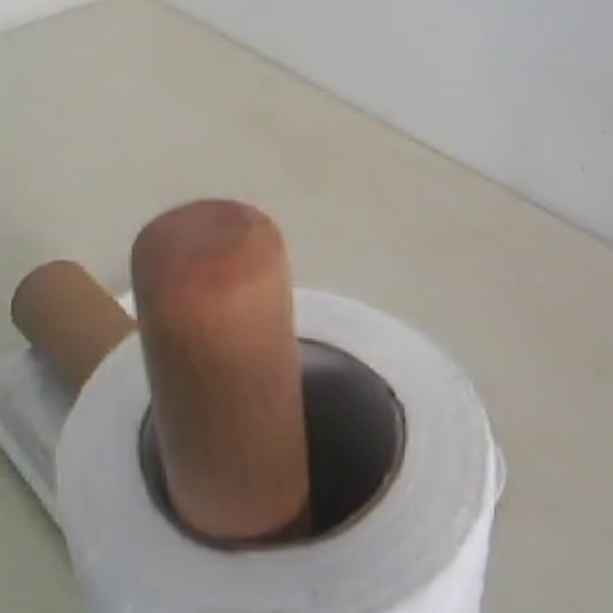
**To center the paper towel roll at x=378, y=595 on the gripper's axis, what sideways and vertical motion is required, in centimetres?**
It's 0.8 centimetres to the right and 3.7 centimetres down.

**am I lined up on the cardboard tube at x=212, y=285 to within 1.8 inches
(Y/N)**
Y

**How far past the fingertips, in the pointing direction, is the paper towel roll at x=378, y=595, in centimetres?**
Approx. 1.0 centimetres.

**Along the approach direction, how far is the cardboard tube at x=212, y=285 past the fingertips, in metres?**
Estimated 0.017 metres.

